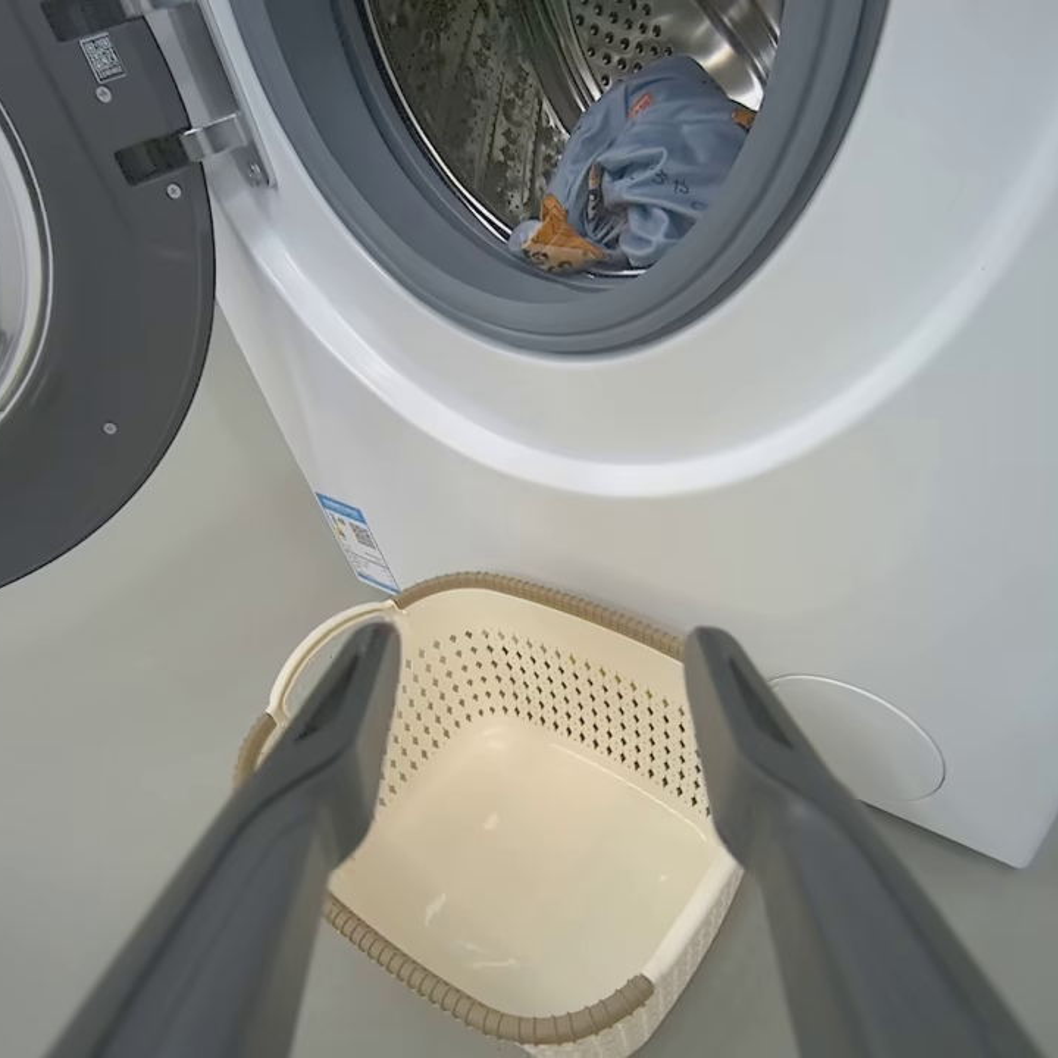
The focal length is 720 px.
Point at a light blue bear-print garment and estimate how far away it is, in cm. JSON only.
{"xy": [660, 134], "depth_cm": 38.8}
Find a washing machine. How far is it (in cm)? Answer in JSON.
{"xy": [855, 438], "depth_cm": 27.6}
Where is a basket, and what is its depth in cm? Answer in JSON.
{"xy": [537, 879], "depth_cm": 45.2}
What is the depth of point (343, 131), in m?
0.395
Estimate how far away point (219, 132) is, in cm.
40.1
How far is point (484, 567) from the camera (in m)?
0.518
